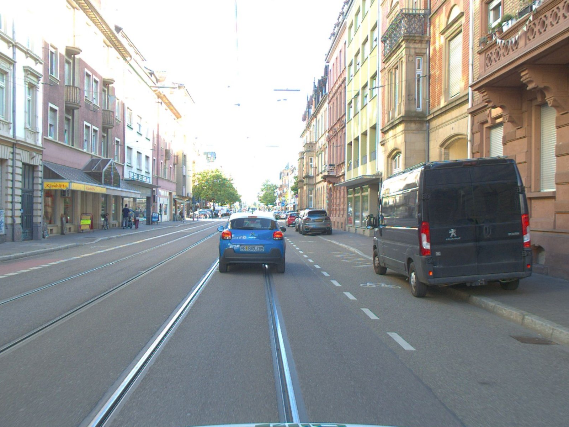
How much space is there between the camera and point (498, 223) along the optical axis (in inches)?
400

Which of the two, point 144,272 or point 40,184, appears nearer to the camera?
point 144,272

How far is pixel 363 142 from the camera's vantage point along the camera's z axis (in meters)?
38.2

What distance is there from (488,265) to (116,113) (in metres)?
38.6

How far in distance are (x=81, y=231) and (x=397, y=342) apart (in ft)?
105

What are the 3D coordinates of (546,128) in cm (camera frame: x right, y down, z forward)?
(649, -201, 1436)

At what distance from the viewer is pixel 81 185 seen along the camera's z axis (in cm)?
3047

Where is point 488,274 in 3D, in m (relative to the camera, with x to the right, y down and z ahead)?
(3.70, 1.05, 10.50)

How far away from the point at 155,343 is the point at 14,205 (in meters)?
21.6

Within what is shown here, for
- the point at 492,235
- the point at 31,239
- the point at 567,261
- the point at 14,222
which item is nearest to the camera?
the point at 492,235

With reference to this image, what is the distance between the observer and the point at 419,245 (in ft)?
35.8

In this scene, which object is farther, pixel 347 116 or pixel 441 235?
pixel 347 116

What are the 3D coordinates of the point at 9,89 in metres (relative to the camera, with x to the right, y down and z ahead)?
(-12.17, -5.21, 25.08)

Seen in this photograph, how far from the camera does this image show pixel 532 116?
14.6 meters

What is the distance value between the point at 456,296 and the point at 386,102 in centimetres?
1647

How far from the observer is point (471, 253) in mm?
10536

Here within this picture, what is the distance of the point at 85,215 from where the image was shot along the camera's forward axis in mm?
35152

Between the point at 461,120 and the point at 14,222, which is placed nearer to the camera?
the point at 461,120

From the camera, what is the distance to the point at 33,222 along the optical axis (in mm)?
28372

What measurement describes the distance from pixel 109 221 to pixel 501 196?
120ft

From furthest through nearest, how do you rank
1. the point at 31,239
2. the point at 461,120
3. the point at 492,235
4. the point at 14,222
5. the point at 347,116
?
the point at 347,116, the point at 31,239, the point at 14,222, the point at 461,120, the point at 492,235

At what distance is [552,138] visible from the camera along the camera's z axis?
14095mm

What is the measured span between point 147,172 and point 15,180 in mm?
32180
